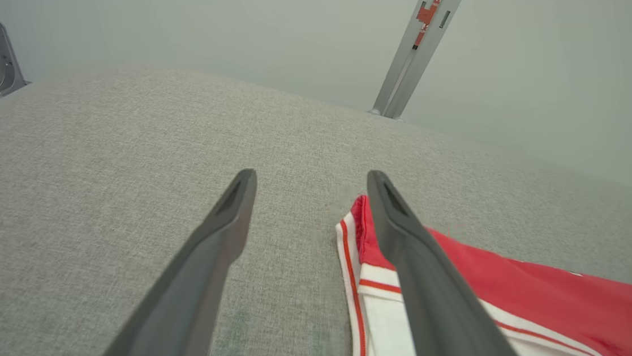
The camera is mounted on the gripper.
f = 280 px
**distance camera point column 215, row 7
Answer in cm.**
About 57.9 centimeters.

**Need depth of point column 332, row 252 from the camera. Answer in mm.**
Depth: 205 millimeters.

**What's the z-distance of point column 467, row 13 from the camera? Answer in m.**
Point column 467, row 13 sits about 0.565 meters away.

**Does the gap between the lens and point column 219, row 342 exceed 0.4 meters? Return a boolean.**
false

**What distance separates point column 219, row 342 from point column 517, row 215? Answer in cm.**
They're about 30.8 centimeters apart.

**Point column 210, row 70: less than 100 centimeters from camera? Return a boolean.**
true

